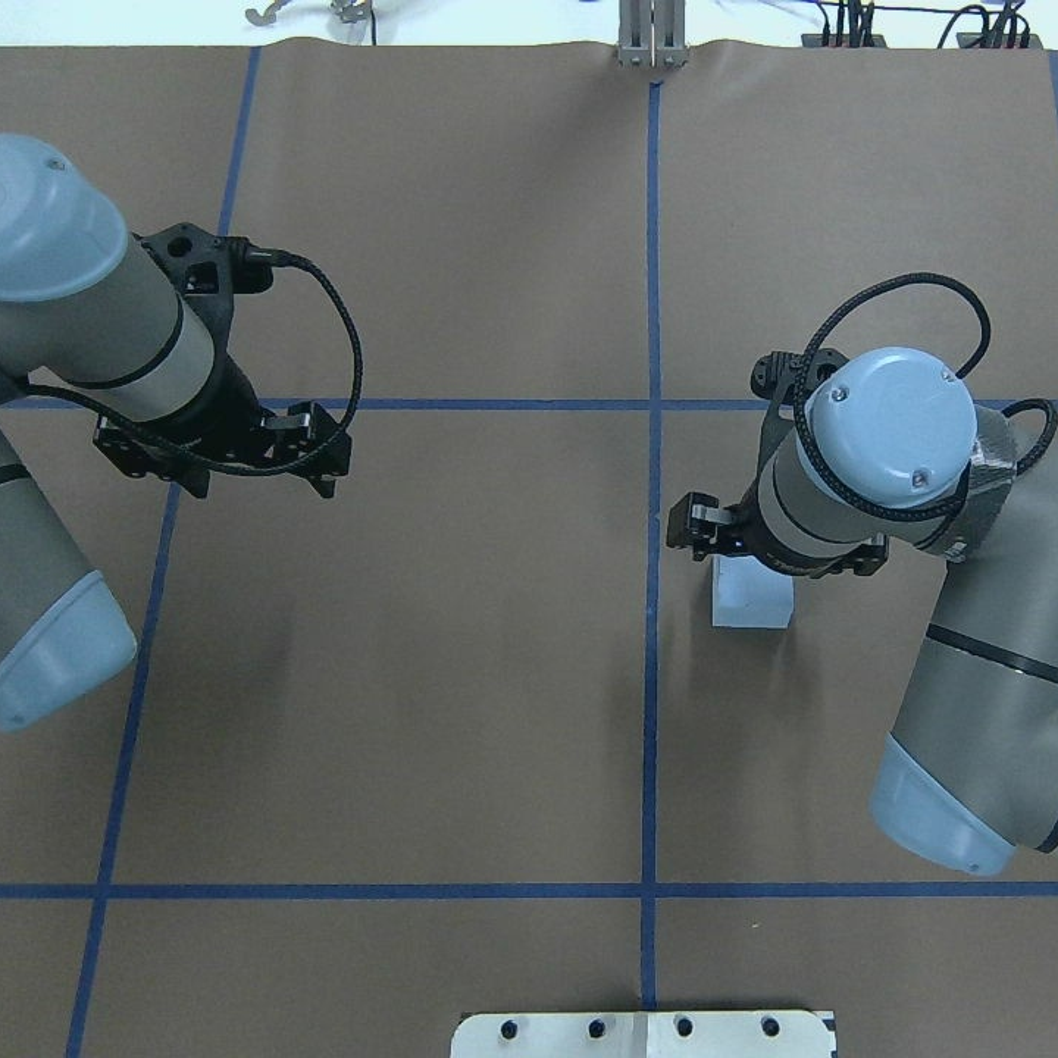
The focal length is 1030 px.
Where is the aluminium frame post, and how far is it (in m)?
(651, 34), 0.991 m
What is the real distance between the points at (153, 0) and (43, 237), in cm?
96.8
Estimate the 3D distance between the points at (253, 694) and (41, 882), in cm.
19.4
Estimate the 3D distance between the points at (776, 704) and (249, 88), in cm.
79.0
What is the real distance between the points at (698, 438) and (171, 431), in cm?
43.4
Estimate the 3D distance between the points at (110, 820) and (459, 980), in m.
0.289
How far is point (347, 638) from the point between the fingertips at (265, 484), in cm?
14.8
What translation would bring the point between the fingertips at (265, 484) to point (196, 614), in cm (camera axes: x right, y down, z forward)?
-8.9, 10.2, 8.4
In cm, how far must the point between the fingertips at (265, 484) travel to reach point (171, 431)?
16.4
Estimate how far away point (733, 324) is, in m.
0.930
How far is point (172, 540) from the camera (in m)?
0.853
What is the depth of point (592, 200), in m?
0.975
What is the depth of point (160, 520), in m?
0.855
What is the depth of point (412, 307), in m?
0.933
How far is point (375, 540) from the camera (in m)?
0.853
